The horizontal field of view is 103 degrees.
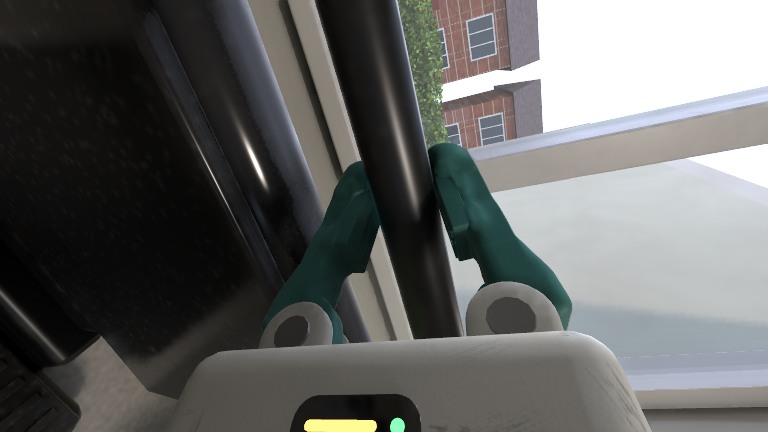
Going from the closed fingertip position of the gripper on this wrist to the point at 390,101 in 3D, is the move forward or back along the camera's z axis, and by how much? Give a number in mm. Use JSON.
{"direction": "back", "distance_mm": 37}

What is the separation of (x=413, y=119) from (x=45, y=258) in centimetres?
26.4

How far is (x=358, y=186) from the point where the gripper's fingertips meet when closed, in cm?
2.3

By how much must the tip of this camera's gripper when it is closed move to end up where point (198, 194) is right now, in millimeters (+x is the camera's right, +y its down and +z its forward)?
(-80, 7, -4)

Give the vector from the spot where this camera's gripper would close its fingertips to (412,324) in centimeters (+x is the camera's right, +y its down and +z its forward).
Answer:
(0.2, 5.9, 0.1)

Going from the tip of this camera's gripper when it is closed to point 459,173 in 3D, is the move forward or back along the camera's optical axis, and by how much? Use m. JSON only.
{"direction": "back", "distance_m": 0.022}

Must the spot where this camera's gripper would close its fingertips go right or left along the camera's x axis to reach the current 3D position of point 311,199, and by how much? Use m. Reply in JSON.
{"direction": "left", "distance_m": 0.043}

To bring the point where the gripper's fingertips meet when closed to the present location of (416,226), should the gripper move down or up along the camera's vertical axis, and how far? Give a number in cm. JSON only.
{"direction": "down", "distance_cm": 1.9}

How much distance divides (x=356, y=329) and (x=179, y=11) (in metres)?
0.157

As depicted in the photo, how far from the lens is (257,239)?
0.128 m

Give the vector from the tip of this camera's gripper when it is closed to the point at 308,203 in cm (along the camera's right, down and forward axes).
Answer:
(-4.4, 1.0, 1.9)

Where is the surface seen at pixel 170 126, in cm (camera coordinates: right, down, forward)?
(-7.4, -3.1, 10.6)

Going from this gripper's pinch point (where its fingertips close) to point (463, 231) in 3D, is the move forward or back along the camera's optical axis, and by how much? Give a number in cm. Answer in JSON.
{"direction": "back", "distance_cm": 3.6}

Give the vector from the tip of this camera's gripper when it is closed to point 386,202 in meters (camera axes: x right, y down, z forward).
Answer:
(-0.008, 0.011, -0.023)

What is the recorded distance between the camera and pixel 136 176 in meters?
0.126

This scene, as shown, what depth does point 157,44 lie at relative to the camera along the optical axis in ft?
0.318

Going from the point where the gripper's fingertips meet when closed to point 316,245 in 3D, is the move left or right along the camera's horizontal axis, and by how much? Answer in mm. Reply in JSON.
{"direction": "left", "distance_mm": 30}

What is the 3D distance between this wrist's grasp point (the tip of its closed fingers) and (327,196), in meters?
0.292

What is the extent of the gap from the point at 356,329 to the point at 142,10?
0.522 feet

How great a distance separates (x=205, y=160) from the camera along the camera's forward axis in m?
0.110
